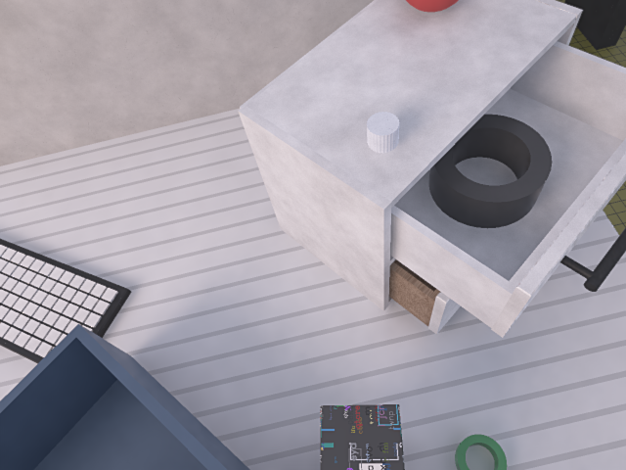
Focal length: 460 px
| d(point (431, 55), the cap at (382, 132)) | 13.5 centimetres |
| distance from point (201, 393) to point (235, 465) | 12.5 centimetres |
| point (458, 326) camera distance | 55.6 centimetres |
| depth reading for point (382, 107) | 44.3 centimetres |
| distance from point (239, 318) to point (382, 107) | 32.3 centimetres |
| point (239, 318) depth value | 59.8 centimetres |
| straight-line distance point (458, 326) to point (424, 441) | 13.8 centimetres |
